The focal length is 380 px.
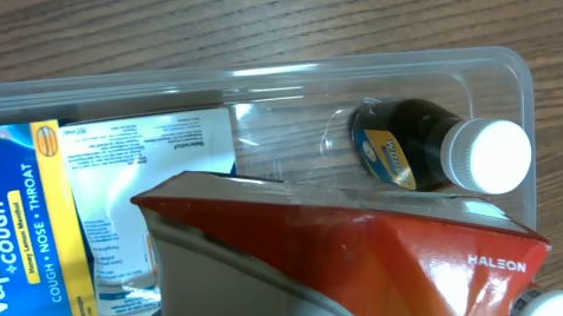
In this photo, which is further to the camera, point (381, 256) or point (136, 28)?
point (136, 28)

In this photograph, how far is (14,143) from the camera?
0.193 meters

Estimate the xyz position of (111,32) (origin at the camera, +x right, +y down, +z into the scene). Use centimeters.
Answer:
(-9.5, -7.0, 22.4)

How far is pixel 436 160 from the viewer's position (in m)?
0.167

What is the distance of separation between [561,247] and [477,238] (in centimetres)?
30.9

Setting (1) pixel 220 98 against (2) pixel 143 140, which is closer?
(2) pixel 143 140

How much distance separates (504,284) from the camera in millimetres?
58

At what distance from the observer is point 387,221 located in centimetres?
6.0

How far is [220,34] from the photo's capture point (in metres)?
0.233

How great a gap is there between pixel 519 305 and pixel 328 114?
0.507 ft

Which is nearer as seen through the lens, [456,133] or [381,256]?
[381,256]

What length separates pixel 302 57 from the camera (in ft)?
0.795

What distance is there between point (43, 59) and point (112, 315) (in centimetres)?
14.3

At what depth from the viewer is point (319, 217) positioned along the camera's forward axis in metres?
0.061

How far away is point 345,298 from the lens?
0.201ft

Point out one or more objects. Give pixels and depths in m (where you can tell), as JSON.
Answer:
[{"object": "red-and-white box", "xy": [344, 287], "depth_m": 0.061}, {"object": "white box", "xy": [144, 186]}]

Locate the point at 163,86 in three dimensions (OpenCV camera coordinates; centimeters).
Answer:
(-6.8, -4.1, 23.1)

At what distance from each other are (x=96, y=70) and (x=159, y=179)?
8.0 centimetres
